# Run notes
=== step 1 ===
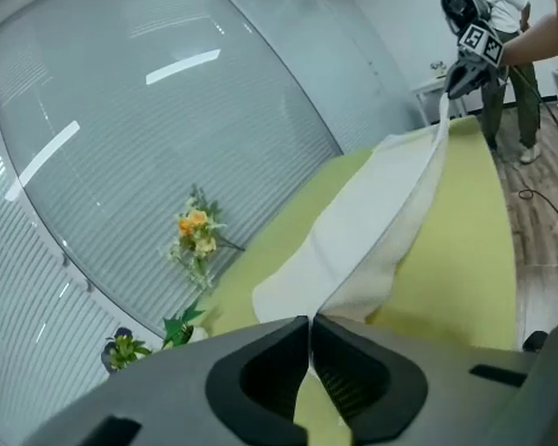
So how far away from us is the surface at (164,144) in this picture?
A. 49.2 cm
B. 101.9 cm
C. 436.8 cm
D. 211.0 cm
A. 49.2 cm
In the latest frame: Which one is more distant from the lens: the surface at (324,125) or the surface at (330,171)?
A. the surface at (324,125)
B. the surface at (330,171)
A. the surface at (324,125)
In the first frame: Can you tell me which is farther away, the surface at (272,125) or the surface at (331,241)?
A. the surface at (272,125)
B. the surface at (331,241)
A. the surface at (272,125)
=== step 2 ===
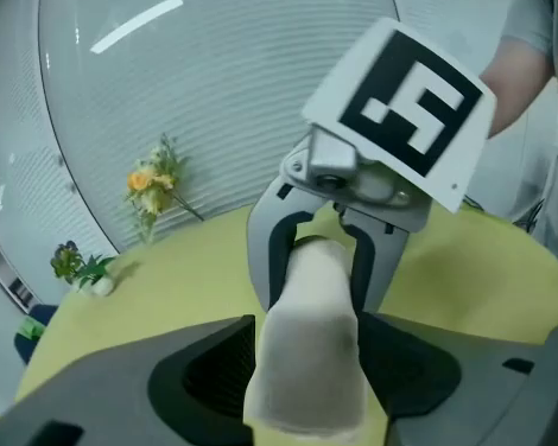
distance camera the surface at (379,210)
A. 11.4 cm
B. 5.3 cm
A. 11.4 cm
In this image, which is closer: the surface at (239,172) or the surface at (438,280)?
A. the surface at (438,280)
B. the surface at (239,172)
A. the surface at (438,280)
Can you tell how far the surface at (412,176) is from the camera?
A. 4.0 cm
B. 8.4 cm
B. 8.4 cm
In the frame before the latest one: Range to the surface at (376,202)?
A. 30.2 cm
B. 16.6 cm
A. 30.2 cm
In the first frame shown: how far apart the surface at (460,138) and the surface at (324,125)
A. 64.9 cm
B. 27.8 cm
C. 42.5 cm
A. 64.9 cm
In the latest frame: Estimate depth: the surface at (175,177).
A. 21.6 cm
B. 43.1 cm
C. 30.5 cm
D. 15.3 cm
B. 43.1 cm
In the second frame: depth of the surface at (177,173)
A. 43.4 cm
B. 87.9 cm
A. 43.4 cm
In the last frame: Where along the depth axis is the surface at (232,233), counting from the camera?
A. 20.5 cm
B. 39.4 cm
B. 39.4 cm
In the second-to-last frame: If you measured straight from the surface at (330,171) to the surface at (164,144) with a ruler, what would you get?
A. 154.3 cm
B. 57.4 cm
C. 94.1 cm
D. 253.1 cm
B. 57.4 cm
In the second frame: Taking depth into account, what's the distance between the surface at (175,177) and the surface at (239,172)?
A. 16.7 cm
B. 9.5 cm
A. 16.7 cm
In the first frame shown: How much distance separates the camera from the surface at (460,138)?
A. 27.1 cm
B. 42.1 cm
A. 27.1 cm
